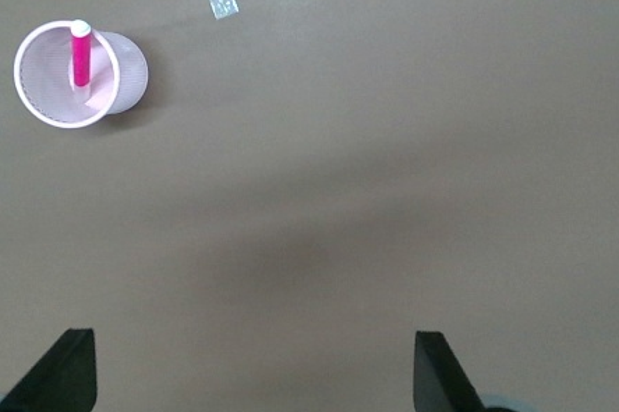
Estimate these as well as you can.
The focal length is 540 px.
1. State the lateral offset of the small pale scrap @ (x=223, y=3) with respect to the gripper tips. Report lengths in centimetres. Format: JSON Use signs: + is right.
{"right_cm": -5.8}
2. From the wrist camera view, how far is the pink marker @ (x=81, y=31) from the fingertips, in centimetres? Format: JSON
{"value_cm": 34.4}
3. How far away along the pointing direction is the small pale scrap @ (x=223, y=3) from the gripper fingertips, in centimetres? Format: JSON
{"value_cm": 38.8}
